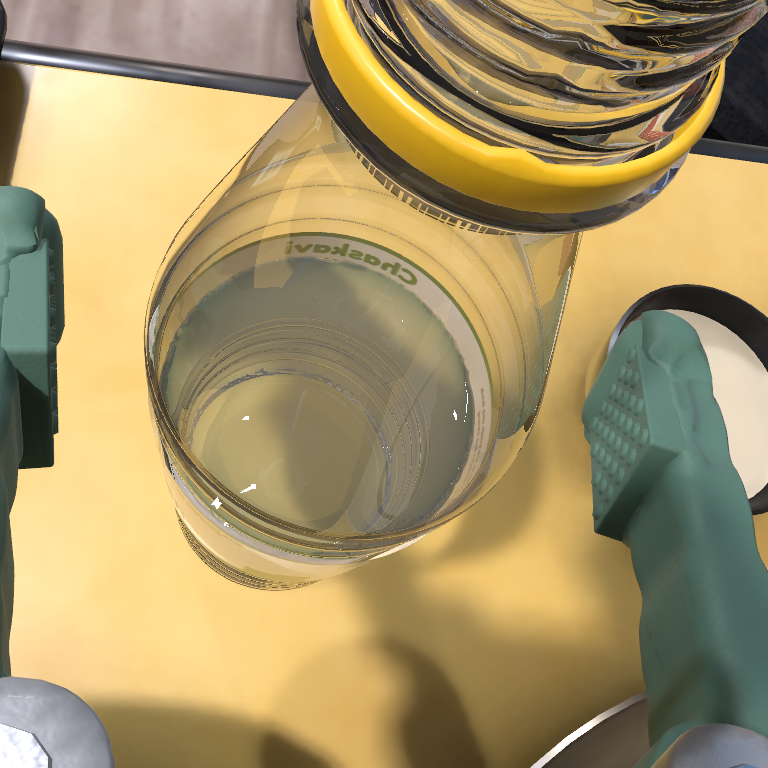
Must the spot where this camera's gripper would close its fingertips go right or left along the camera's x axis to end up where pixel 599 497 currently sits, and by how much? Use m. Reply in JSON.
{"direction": "right", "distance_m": 0.043}

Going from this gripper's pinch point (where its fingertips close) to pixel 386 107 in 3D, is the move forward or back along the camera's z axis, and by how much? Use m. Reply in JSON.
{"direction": "back", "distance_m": 0.089}

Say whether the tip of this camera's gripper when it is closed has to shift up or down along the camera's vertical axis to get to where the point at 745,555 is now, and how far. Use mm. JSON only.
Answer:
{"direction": "down", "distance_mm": 35}

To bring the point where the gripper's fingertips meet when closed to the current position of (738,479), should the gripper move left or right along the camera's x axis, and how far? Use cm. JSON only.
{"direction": "right", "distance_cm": 5.9}

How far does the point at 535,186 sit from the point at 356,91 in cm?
1.3

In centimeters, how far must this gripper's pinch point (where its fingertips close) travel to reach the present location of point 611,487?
5.6

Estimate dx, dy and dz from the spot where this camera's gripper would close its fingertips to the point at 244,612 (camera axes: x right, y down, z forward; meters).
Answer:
(-0.037, 0.084, 0.087)

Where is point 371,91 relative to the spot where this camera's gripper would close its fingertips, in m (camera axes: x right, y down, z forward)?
(0.005, -0.006, -0.089)

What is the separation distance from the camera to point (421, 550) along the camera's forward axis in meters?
0.241

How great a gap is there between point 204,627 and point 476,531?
0.312 ft

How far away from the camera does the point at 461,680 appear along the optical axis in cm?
23.1

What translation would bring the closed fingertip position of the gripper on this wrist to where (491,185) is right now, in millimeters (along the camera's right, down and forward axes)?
(13, -1, -88)

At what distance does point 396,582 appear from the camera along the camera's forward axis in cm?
23.6

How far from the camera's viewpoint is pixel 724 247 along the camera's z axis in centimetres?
31.7

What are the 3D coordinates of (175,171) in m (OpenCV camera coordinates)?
(-0.078, -0.079, 0.265)

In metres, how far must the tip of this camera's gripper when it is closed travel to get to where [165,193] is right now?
0.158

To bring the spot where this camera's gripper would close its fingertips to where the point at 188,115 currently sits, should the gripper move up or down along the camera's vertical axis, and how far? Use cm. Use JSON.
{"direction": "up", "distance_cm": 9.1}

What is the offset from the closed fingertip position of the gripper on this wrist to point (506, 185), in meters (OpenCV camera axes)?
(0.014, -0.001, -0.088)

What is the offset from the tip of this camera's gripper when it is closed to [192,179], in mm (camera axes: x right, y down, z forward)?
(-65, -64, 131)
